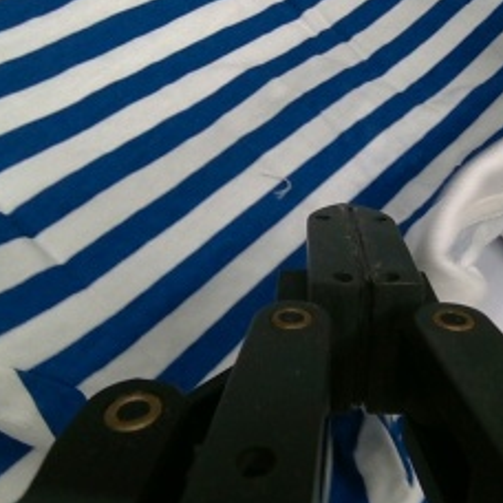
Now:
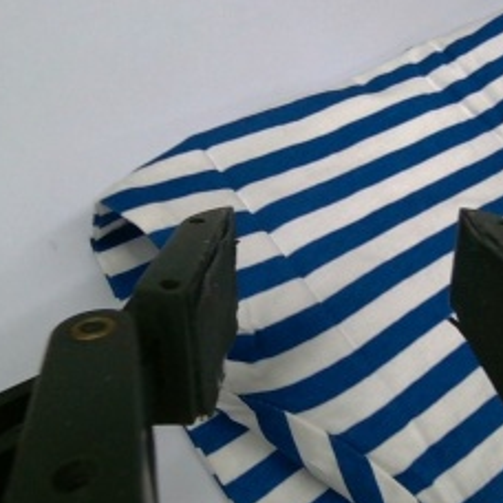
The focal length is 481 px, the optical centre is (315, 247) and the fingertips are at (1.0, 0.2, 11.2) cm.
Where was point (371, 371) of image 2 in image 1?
[82, 286]
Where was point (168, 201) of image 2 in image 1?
out of view
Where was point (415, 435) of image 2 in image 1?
[149, 354]
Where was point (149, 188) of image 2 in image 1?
out of view
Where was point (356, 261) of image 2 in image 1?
[62, 158]
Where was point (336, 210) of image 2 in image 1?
[35, 95]
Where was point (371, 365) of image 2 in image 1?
[82, 278]
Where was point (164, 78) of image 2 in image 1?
out of view
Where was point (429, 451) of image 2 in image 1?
[171, 367]
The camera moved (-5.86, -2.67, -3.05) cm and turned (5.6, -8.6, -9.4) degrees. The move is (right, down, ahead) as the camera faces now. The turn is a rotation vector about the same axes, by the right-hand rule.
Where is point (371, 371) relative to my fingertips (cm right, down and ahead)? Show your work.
Same point in image 1: (82, 286)
Lens distortion: small
Without the rotation = (82, 286) rotated by (-5.6, 8.6, 9.4) degrees = (157, 299)
Shift in x = 157 - 371 = -214 px
Pixels from centre = 157 - 315 = -158 px
Depth = (focal length * move right - pixels from centre * move ahead) / shift = (481 * (-5.86) - (-158) * (-3.05)) / (-214) = (-2818.66 - 481.9) / (-214) = -3300.56 / (-214) = 15.4 cm
Right of the camera = (x - centre x) * depth / focal length = (371 - 315) * 15.4 / 481 = 1.8 cm
Down from the camera = (y - centre y) * depth / focal length = (371 - 247) * 15.4 / 481 = 4.0 cm
From the fingertips = (right, down, depth) - fingertips = (1.8, 4.0, 15.4) - (1.0, 0.2, 11.2) = (0.8, 3.8, 4.2) cm
Would the fingertips close on that exact spot? no
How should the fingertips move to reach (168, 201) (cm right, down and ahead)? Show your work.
Same point in image 1: out of view, so can't triangulate
Depth: about 16.3 cm
Right of the camera = (x - centre x) * depth / focal length = (168 - 315) * 16.3 / 481 = -5.0 cm
Down from the camera = (y - centre y) * depth / focal length = (201 - 247) * 16.3 / 481 = -1.6 cm
From the fingertips = (right, down, depth) - fingertips = (-5.0, -1.6, 16.3) - (1.0, 0.2, 11.2) = (-6.0, -1.8, 5.1) cm
Would the fingertips close on that exact spot? no
